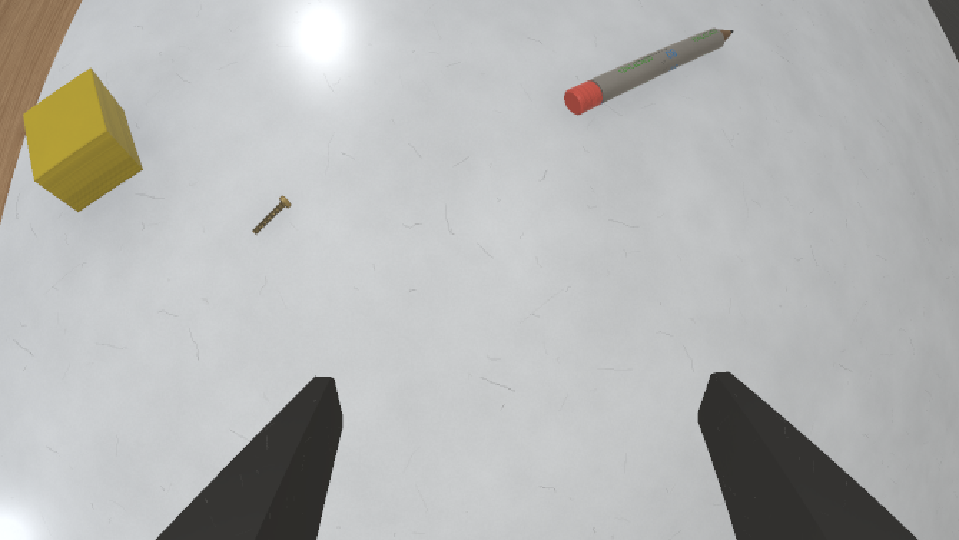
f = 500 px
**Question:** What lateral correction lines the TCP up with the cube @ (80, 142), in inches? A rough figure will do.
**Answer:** 6 inches to the left.

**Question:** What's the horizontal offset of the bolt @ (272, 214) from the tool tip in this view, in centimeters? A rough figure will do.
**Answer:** 9 centimeters to the left.

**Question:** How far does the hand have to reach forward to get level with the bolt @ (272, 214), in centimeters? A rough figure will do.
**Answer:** Approx. 9 centimeters.

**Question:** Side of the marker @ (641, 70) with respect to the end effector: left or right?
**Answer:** Right.

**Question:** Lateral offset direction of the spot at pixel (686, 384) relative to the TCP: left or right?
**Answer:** Right.

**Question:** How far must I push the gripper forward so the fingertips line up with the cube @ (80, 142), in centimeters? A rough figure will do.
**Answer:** Approx. 6 centimeters.

